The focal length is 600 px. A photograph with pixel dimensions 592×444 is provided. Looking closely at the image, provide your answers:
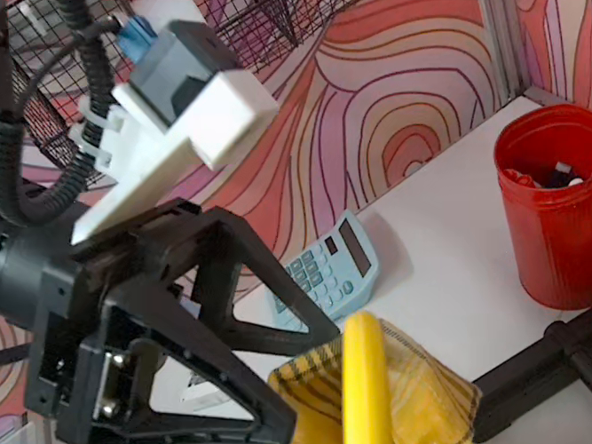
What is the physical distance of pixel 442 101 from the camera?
2.790ft

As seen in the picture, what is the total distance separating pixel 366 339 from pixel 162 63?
0.560 feet

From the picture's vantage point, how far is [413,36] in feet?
2.602

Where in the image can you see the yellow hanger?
(366, 417)

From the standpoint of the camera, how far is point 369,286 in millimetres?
663

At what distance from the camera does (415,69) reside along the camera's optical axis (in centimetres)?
81.7

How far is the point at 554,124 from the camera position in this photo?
1.785 ft

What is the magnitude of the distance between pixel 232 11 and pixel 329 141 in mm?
210

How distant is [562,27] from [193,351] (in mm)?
696

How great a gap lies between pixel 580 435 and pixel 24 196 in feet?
1.454

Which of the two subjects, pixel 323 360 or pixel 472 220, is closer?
pixel 323 360

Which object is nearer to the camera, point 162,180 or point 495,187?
point 162,180

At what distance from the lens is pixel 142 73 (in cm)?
23.8

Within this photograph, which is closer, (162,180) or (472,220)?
(162,180)

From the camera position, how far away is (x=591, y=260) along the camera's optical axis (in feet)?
1.701

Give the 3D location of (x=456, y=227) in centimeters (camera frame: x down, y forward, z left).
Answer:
(0.7, 70.3, -19.7)

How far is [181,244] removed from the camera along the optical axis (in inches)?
10.97

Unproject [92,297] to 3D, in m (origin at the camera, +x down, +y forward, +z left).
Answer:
(0.028, 0.247, 0.077)
